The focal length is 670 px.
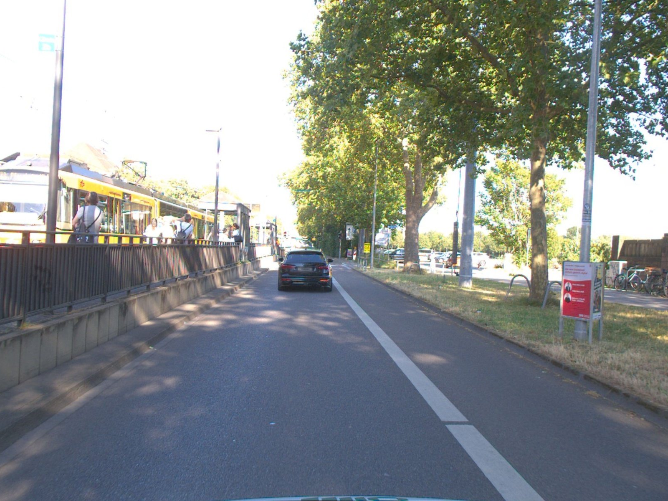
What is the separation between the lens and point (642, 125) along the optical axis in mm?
21433

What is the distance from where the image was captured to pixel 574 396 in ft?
23.5

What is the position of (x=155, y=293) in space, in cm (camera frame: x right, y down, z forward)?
(-328, 75, 1229)

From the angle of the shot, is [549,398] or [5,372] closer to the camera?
[5,372]

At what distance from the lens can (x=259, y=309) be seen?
15.9 m

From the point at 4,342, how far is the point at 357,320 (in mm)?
8637

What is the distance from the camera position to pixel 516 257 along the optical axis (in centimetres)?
6068

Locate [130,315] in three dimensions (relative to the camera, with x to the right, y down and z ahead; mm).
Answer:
(-3192, 969, 10523)

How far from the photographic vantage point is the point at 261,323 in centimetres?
1299

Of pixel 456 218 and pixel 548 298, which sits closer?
pixel 548 298

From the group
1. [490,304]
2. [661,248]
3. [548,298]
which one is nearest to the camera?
[490,304]

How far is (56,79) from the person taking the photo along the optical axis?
26.0ft

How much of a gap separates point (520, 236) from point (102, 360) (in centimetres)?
5615

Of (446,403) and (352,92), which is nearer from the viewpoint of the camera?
(446,403)

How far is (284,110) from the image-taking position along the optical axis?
1570 inches

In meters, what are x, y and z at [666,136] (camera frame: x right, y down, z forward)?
(9.94, -3.26, 20.40)

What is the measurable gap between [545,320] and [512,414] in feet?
22.5

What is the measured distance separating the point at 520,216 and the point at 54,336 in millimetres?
57801

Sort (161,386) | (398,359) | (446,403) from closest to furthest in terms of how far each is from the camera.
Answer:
(446,403) < (161,386) < (398,359)

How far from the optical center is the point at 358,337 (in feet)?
37.6

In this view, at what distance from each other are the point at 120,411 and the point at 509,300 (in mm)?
14503

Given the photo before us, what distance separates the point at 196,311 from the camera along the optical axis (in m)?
14.2

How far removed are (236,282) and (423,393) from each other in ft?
58.0
